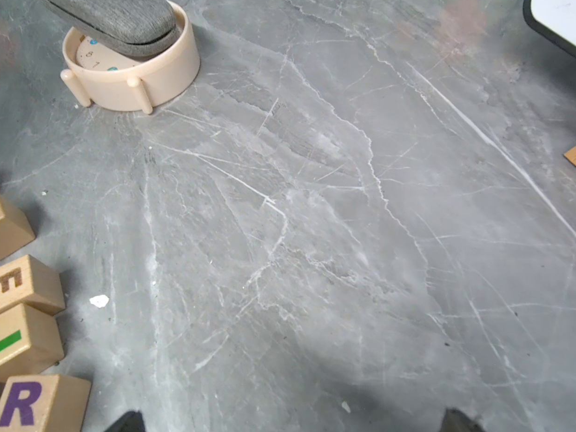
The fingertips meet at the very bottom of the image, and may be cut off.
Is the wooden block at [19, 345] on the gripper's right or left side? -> Left
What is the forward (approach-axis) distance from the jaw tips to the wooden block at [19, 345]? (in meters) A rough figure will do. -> About 0.07 m
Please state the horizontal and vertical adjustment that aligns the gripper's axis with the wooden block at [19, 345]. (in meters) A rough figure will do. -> 0.15 m left / 0.04 m down
